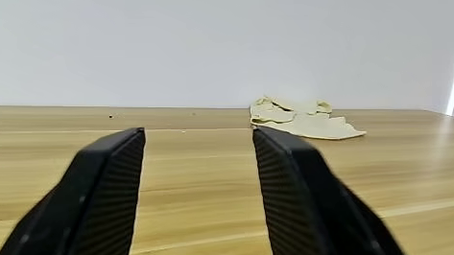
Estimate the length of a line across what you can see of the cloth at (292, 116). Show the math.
Actual span ≈ 20.9 cm
Edge pixels: (251, 113), (345, 122)
Span in the image = √((345 - 251)² + (122 - 113)²) = 94 px
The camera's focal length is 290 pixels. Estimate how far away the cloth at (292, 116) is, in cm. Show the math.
Distance = focal length × actual span / span in the image = 290 × 20.9 / 94 = 64.5 cm
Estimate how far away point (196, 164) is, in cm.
38.5
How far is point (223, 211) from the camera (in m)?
0.29
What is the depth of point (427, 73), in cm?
80.2
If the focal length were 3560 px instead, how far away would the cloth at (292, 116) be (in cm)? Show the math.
Distance = focal length × actual span / span in the image = 3560 × 20.9 / 94 = 791.5 cm
